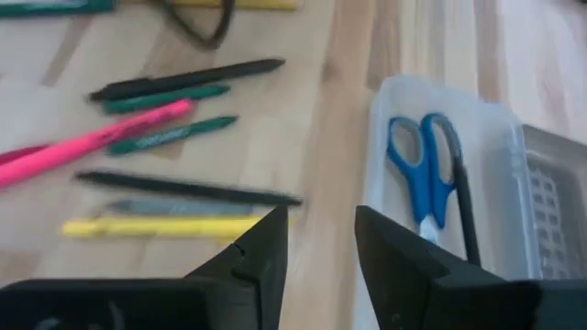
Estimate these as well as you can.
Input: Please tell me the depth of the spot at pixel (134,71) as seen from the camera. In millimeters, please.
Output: Approximately 215 millimeters.
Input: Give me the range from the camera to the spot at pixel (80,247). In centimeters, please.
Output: It's 17.3 centimeters away.
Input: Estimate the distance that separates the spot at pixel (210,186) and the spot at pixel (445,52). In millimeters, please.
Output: The distance is about 284 millimeters.
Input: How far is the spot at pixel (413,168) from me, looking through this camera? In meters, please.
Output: I'd say 0.242 meters.
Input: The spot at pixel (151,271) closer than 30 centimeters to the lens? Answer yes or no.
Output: Yes
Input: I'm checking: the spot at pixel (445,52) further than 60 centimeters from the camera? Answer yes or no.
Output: No
